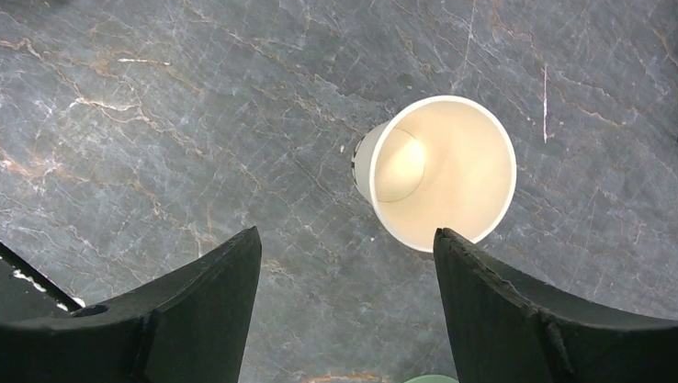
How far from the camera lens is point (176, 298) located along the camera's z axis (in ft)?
0.27

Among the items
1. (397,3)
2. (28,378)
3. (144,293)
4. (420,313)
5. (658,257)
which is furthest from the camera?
(658,257)

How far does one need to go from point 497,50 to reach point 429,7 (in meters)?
0.07

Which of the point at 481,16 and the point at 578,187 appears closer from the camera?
the point at 481,16

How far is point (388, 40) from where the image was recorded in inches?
12.37

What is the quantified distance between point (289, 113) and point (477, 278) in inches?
9.30

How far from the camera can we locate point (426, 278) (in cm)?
34.7

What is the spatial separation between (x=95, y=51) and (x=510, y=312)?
0.31 metres

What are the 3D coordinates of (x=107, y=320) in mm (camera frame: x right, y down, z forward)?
(-38, 21, 66)

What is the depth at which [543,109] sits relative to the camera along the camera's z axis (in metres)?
0.35

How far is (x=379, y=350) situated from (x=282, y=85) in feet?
0.78

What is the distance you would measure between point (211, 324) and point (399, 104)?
0.26m

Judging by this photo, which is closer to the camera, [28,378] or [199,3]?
[28,378]

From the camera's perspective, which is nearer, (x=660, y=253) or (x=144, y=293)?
(x=144, y=293)

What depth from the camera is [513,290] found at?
0.09 m

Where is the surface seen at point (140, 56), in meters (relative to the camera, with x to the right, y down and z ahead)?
(-0.141, -0.096, 0.284)

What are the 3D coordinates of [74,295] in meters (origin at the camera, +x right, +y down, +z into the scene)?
(-0.194, 0.077, 0.296)

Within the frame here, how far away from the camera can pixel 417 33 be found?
0.32 metres

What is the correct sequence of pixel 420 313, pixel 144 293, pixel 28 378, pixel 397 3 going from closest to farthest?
1. pixel 28 378
2. pixel 144 293
3. pixel 397 3
4. pixel 420 313

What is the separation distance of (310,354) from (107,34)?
28.8 centimetres

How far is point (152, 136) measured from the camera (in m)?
0.29

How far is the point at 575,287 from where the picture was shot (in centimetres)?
37.8

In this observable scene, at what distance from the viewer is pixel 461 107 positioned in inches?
8.76
